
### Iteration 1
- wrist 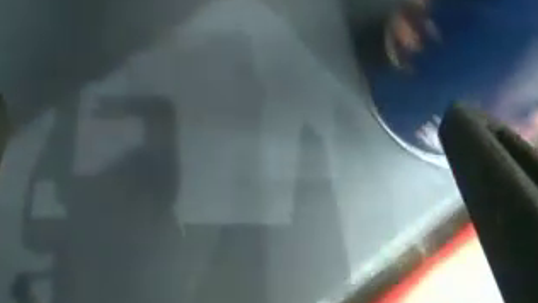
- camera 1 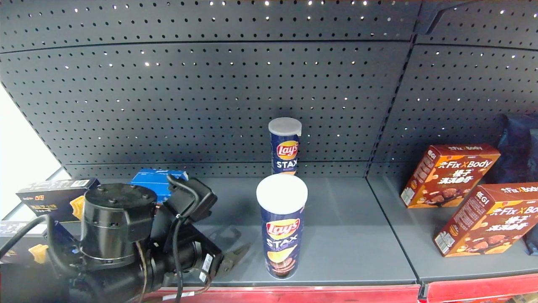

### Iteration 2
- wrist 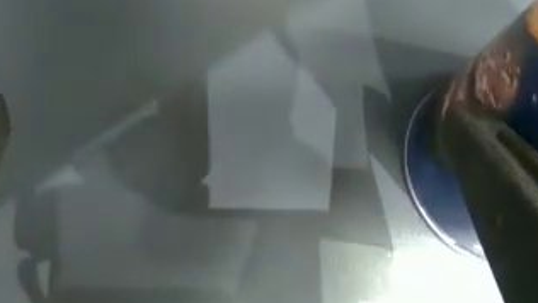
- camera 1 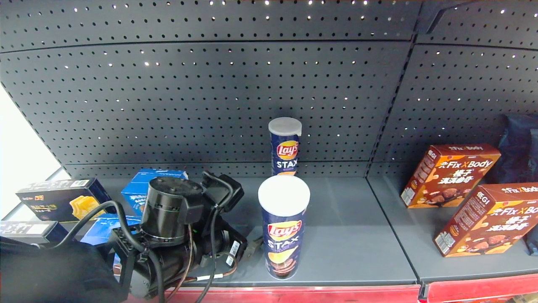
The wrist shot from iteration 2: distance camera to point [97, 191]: 6.9 in
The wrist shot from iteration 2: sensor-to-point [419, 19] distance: 7.7 in
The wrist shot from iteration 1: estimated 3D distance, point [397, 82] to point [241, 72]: 2.5 in
